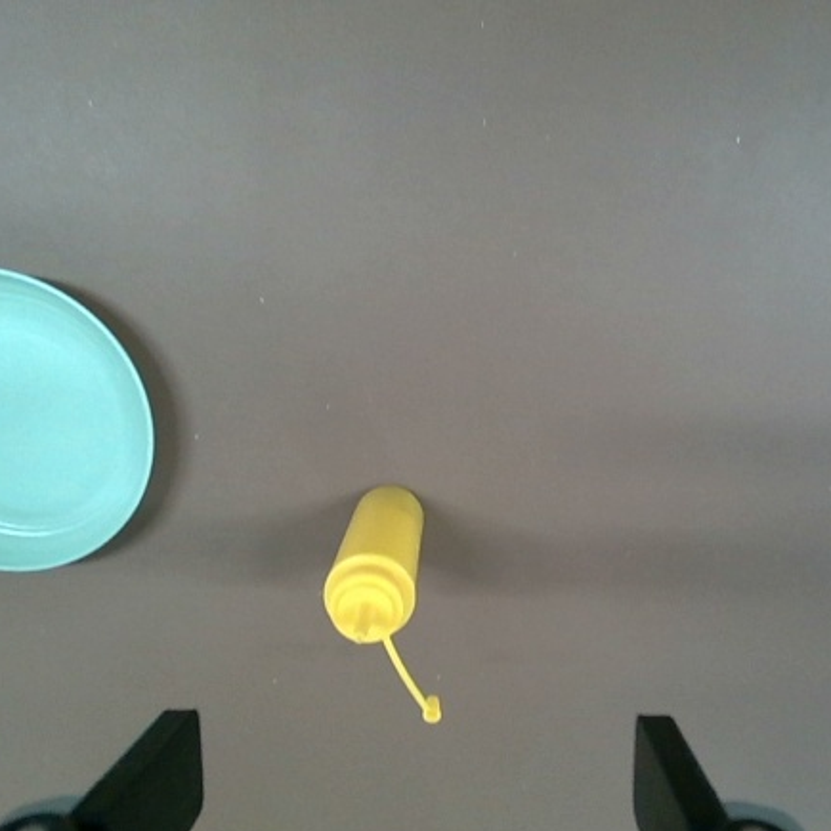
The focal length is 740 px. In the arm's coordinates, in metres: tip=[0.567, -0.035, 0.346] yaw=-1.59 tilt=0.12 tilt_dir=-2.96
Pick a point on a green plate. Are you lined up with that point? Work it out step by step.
Green plate: at (6, 428)
Going straight down, the gripper lands at: (438, 432)
Gap right in the picture ≈ -0.287 m
Gap up in the picture ≈ 0.008 m
Picture right, in the arm's axes = (cos(yaw), sin(yaw)) = (cos(-1.59), sin(-1.59)) = (-0.019, -1.000)
Picture up, in the arm's axes = (-sin(yaw), cos(yaw)) = (1.000, -0.019)
Move = gap right × picture right + gap up × picture up = -0.287 × (-0.019, -1.000) + 0.008 × (1.000, -0.019) = (0.013, 0.287) m
Target = tip + move = (0.567, -0.035) + (0.013, 0.287) = (0.580, 0.252) m
Distance to move = √(0.013² + 0.287²) = 0.287 m
Lined up (within 0.02 m)? 0.287 ≥ 0.02, so no
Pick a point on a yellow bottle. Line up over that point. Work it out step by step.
Yellow bottle: at (373, 577)
Going straight down, the gripper lands at: (438, 432)
Gap right in the picture ≈ -0.032 m
Gap up in the picture ≈ -0.047 m
Picture right, in the arm's axes = (cos(yaw), sin(yaw)) = (cos(-1.59), sin(-1.59)) = (-0.019, -1.000)
Picture up, in the arm's axes = (-sin(yaw), cos(yaw)) = (1.000, -0.019)
Move = gap right × picture right + gap up × picture up = -0.032 × (-0.019, -1.000) + (-0.047) × (1.000, -0.019) = (-0.046, 0.033) m
Target = tip + move = (0.567, -0.035) + (-0.046, 0.033) = (0.521, -0.002) m
Distance to move = √((-0.046)² + 0.033²) = 0.057 m
Lined up before moving (within 0.02 m)? 0.057 ≥ 0.02, so no
